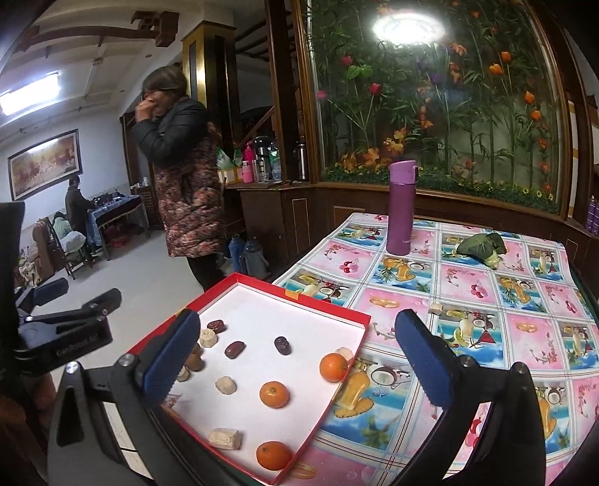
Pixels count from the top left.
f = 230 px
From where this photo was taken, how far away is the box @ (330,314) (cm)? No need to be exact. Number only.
35

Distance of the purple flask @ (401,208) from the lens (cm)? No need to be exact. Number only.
48

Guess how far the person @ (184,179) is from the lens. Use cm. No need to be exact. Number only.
88

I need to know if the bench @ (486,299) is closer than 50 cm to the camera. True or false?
true

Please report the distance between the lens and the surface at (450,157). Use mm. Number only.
1088

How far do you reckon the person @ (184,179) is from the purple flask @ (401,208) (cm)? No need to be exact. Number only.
85

